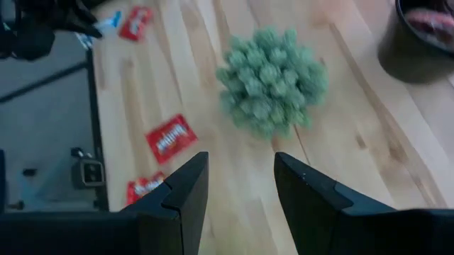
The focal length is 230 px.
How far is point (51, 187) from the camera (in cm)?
145.7
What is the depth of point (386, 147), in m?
0.333
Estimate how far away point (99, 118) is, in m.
0.484
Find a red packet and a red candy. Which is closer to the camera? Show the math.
Red packet: at (171, 138), depth ≈ 42.2 cm
Red candy: at (131, 31), depth ≈ 51.2 cm
Compare the depths: 42.2 < 51.2
Closer: red packet
